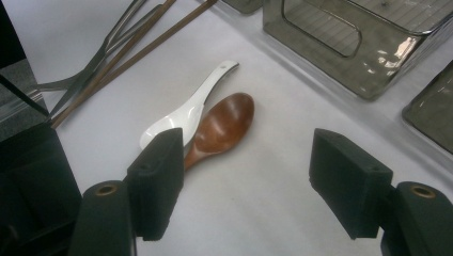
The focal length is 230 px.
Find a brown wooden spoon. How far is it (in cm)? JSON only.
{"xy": [225, 123], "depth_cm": 19.9}
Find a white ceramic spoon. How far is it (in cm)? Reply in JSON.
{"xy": [183, 118], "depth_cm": 21.4}
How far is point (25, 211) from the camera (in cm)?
23.1
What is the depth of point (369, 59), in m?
0.18
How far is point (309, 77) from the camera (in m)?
0.23
